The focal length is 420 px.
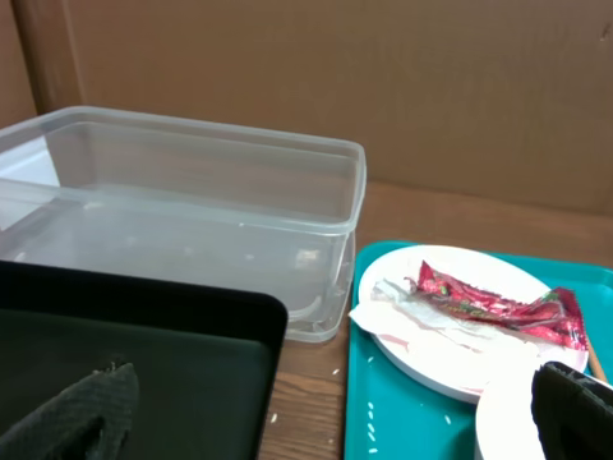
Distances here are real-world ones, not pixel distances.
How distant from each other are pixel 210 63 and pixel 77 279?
15.07 inches

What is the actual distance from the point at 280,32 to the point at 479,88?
0.891 feet

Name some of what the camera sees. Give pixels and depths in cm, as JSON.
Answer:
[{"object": "bowl", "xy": [503, 415], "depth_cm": 22.0}]

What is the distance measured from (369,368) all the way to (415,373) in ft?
0.12

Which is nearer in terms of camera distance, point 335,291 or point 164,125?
point 335,291

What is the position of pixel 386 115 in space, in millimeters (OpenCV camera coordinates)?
(112, -159, 570)

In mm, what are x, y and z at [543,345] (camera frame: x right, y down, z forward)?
(171, 84, 286)

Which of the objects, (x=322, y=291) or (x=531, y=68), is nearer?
(x=322, y=291)

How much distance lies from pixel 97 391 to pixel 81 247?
284 millimetres

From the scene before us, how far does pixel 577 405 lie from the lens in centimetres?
7.5

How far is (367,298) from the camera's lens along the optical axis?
1.120 ft

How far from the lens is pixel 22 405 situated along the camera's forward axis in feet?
0.87

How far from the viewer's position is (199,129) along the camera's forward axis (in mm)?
444

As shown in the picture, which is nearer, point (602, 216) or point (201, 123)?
point (201, 123)

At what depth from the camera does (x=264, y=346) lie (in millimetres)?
316

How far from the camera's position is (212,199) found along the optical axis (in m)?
0.48

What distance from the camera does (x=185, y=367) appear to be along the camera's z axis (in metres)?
0.30

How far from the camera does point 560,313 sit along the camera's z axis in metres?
0.29
